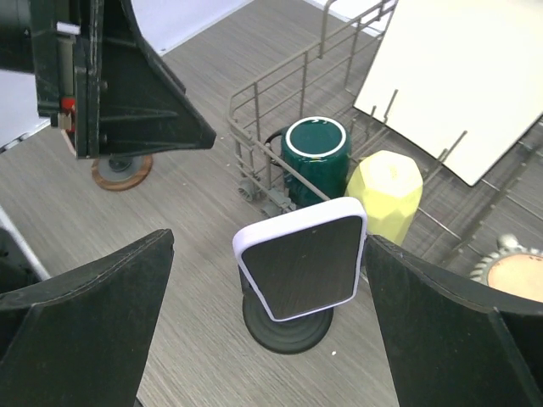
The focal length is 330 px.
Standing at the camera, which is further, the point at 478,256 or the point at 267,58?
the point at 267,58

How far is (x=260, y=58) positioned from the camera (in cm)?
63.7

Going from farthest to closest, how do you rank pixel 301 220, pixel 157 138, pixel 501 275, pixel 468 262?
pixel 468 262, pixel 501 275, pixel 157 138, pixel 301 220

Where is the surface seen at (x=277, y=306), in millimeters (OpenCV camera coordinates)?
(3, 79, 255)

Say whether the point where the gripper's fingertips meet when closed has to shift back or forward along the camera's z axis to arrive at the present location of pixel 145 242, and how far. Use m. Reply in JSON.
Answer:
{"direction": "back", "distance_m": 0.022}

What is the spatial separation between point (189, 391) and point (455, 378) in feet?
1.208

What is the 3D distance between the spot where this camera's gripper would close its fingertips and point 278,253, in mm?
38

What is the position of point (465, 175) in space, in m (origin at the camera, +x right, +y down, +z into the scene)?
(0.262, -0.037, 0.448)

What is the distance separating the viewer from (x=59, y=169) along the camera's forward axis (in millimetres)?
523

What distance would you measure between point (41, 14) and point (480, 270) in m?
0.397

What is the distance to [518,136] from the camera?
38.3 centimetres

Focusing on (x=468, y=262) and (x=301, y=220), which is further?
(x=468, y=262)

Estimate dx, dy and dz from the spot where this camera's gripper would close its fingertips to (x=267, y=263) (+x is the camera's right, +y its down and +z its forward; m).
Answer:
(0.000, 0.017, 0.042)

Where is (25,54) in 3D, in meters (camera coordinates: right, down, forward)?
(-0.126, -0.075, 0.167)

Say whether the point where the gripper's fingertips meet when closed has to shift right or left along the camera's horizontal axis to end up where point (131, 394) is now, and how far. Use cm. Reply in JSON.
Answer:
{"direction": "left", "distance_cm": 4.4}

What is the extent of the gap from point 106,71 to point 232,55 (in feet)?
1.714

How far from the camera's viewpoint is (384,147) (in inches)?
20.67

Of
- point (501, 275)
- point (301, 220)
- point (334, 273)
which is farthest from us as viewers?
point (501, 275)

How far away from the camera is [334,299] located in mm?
279

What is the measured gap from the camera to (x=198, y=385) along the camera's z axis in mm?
374

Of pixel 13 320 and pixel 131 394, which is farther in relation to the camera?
pixel 131 394

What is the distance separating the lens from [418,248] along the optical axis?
0.445 metres

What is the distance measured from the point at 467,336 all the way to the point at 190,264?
40.6 centimetres

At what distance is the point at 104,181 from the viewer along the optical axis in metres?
0.501

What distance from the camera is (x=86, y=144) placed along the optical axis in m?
0.174

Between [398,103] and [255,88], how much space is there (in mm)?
211

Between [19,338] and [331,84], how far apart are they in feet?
1.997
